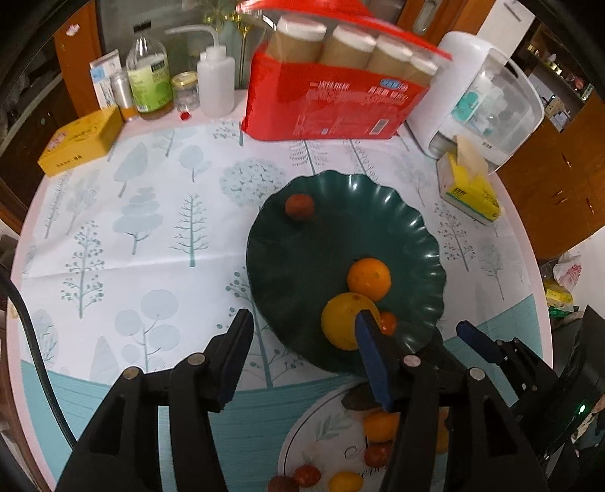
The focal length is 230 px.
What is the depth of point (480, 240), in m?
0.338
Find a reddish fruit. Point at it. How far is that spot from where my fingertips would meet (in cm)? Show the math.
Where the fingertips would meet: pixel (300, 317), depth: about 13.1 cm
Reddish fruit: pixel (299, 205), depth: about 25.1 cm
Forward = object depth - fingertip depth = 25.1 - 13.1 = 12.0 cm
Right of the fingertips: about -0.2 cm
Down from the fingertips: about -9.0 cm
Straight-line distance = sqrt(forward^2 + right^2 + down^2) = sqrt(12.0^2 + (-0.2)^2 + (-9.0)^2) = 15.0 cm
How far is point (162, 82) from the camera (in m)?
0.255
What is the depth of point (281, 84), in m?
0.216
